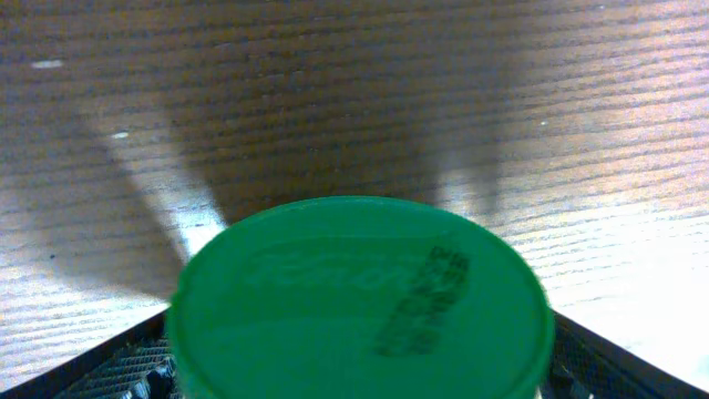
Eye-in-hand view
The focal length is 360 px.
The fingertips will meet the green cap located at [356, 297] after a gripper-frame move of 0.1 centimetres right, 2.5 centimetres up and 1.7 centimetres back.
